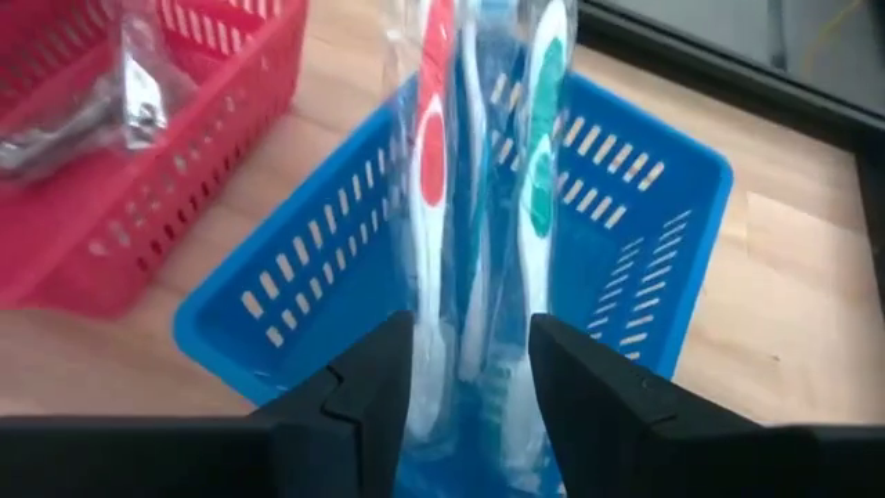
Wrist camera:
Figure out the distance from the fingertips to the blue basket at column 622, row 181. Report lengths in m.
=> Roughly 0.111 meters
